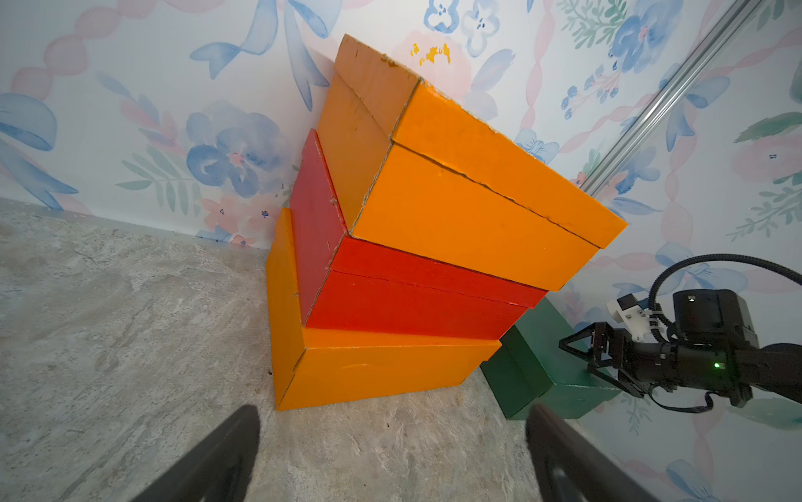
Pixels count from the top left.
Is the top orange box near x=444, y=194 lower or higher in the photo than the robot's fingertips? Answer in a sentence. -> In the photo, the top orange box near x=444, y=194 appears higher than the robot's fingertips.
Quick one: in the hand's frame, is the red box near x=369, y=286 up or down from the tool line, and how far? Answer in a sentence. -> For the arm to point straight at the red box near x=369, y=286, its up/down shift in the gripper's frame is 0.065 meters down.
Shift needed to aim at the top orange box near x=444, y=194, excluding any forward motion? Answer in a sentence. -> Shift 0.040 meters right and 0.026 meters up.
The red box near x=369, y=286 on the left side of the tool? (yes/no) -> Yes.
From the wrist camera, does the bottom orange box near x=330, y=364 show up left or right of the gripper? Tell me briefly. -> From what I can see, left.
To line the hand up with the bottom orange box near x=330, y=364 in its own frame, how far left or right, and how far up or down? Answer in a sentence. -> It's 0.072 meters left and 0.152 meters down in the gripper's frame.
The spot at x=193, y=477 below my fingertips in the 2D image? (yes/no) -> Yes.
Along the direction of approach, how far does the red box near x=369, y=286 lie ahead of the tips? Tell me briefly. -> 0.176 meters forward.
